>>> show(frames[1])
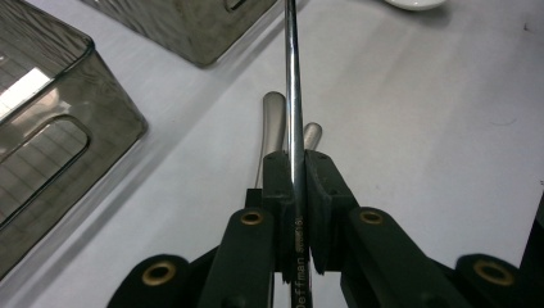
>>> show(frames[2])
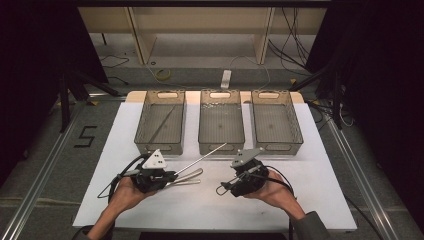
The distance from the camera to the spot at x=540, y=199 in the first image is 17.6 cm.
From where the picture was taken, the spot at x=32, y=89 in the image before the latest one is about 21.5 cm away.
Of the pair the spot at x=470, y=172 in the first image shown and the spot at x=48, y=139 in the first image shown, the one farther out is the spot at x=470, y=172 in the first image shown.
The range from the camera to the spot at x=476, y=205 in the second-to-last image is 17.5 cm.
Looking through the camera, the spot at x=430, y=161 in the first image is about 18.8 cm away.
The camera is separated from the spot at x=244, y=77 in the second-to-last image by 22.2 cm.
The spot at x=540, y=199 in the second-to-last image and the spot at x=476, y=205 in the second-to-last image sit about 4.1 cm from each other.
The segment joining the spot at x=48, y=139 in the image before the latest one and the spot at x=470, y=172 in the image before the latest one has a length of 24.9 cm.
